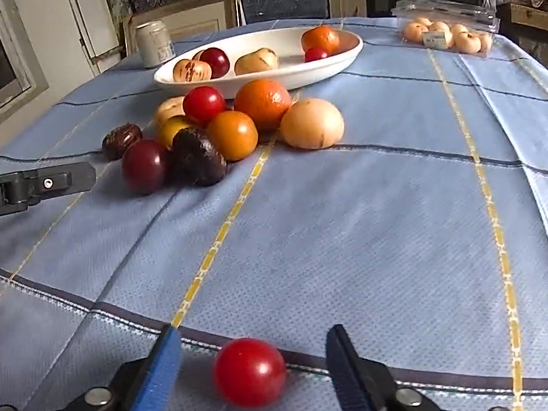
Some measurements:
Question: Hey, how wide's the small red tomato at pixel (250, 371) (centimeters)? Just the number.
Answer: 2.6

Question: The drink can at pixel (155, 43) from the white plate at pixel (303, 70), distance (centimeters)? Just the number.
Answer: 39.7

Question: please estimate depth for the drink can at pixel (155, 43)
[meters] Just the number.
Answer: 0.517

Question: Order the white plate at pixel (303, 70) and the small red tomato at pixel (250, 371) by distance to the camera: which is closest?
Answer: small red tomato

